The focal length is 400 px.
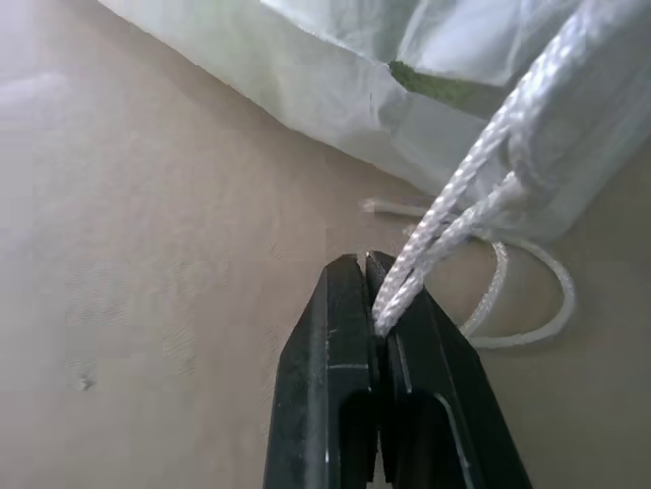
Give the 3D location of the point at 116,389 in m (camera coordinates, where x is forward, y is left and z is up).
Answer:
(0.098, 0.051, -0.036)

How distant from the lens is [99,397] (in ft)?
0.319

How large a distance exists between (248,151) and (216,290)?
53 mm

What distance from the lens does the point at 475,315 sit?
0.105m

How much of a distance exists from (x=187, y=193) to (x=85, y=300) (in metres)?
0.044

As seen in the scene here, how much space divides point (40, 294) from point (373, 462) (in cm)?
10.1

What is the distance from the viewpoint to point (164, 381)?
0.099 meters

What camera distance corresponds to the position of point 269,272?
4.57 inches

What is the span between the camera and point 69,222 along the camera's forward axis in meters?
0.124

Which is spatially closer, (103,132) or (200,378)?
(200,378)

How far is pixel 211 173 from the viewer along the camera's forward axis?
13.5 cm

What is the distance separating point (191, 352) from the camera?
10.3cm

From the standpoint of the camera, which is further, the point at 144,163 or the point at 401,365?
the point at 144,163

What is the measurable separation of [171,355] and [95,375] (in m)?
0.019

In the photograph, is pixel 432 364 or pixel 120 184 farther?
pixel 120 184

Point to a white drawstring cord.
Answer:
(437, 239)

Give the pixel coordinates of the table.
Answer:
(529, 307)

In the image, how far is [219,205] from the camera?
12.8cm

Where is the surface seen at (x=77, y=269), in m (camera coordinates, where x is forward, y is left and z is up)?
(0.115, 0.071, -0.007)
